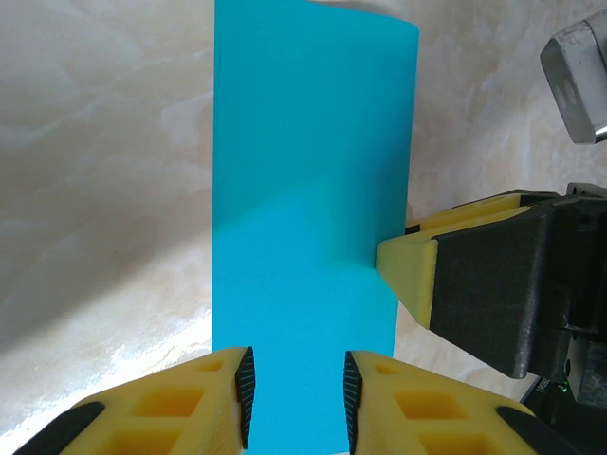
Operator: Tell me which of the paper at <303, 171> and the surface at <561, 408> is more distant from the lens.
1: the paper at <303, 171> 2: the surface at <561, 408>
Robot: 2
Operator: What's the camera's distance to the surface at <158, 311>?
1: 62 mm 2: 124 mm
Robot: 2
Operator: How far into the scene is the surface at <448, 240>, counting from the camera?
1: 132 mm 2: 239 mm
Robot: 1
Operator: How far into the scene is the surface at <114, 178>, counting from the camera?
1: 192 mm 2: 64 mm 3: 110 mm
Robot: 3
Operator: Depth to the surface at <151, 363>, please.
1: 38 mm 2: 124 mm 3: 224 mm 4: 69 mm
Robot: 2
Operator: How far off is the surface at <234, 203> from whoever took this picture?
1: 70 mm 2: 36 mm 3: 135 mm
Robot: 3
Operator: distance camera the surface at <43, 61>
1: 96 mm 2: 22 mm 3: 47 mm
Robot: 1
Operator: What's the spatial distance between the surface at <561, 408> and the paper at <303, 171>?
1: 213 mm 2: 352 mm
Robot: 2
